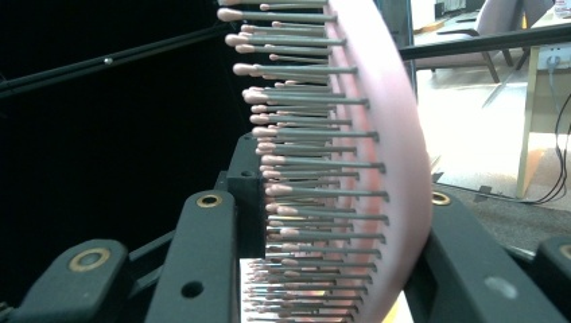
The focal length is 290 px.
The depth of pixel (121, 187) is 107.9 cm.
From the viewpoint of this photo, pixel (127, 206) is 110.0 cm away.
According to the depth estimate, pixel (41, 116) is 90.4 cm from the camera.
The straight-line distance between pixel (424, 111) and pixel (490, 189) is 127.0 cm.
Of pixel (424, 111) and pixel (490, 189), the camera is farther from pixel (424, 111).
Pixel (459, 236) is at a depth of 6.2 cm.
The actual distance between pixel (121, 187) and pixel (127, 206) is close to 7.6 cm.
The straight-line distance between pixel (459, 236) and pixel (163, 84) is 120.5 cm.
